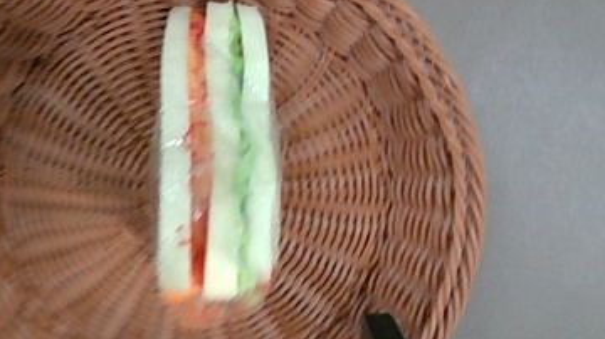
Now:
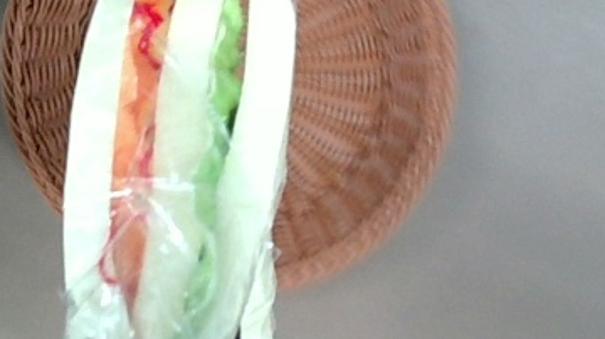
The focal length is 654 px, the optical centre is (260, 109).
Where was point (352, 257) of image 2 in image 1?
out of view
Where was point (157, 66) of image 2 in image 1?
moved
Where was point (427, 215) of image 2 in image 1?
out of view
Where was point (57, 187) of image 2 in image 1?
out of view
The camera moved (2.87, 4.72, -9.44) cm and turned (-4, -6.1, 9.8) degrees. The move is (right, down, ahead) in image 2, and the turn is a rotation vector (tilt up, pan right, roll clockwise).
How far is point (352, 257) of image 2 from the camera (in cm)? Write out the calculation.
Match in image 1: out of view, so can't triangulate
Depth by eye ≈ 43.5 cm
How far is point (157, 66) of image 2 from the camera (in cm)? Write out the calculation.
Match in image 1: it moved, so can't triangulate
Depth by eye ≈ 14.4 cm
